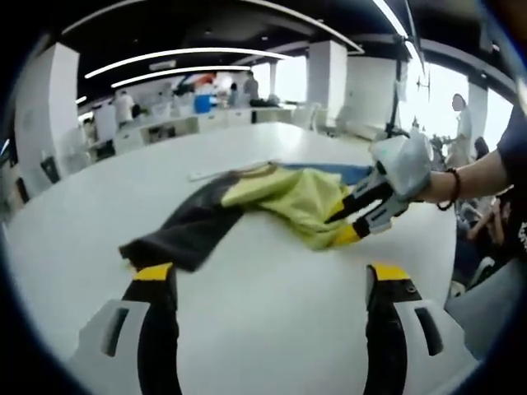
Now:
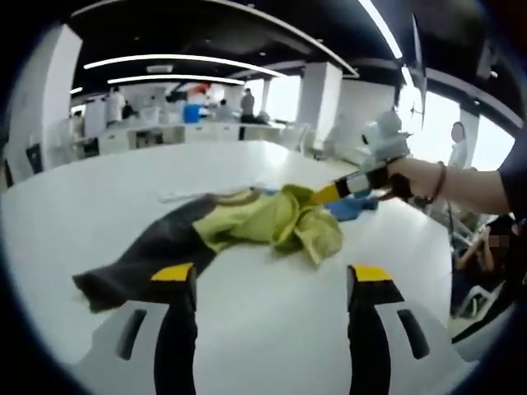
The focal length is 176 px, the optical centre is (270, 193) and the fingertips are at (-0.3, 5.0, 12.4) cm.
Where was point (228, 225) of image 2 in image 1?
[252, 195]
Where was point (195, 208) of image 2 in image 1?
[221, 183]
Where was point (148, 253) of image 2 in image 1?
[188, 220]
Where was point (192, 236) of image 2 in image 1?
[222, 205]
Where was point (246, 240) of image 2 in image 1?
[268, 207]
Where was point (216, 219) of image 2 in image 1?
[241, 190]
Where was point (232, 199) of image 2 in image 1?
[253, 172]
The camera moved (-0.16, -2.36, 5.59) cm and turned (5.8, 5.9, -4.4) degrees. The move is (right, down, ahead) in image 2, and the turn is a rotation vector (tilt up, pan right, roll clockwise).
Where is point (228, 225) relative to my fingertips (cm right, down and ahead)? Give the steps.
Same point in image 1: (252, 195)
Lens distortion: too large to triangulate
Depth: about 25.3 cm
Right of the camera: about -6.2 cm
Down from the camera: about 4.8 cm
Offset = (right, down, depth) - fingertips = (-6.2, 4.8, 25.3) - (-0.3, 5.0, 12.4) = (-5.9, -0.2, 12.9) cm
Between the fingers? no
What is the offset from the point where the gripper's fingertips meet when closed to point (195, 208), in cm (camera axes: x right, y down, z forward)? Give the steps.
Same point in image 1: (221, 183)
Lens distortion: too large to triangulate
Depth: about 32.0 cm
Right of the camera: about -14.5 cm
Down from the camera: about 3.0 cm
Offset = (right, down, depth) - fingertips = (-14.5, 3.0, 32.0) - (-0.3, 5.0, 12.4) = (-14.2, -2.0, 19.6) cm
Between the fingers? no
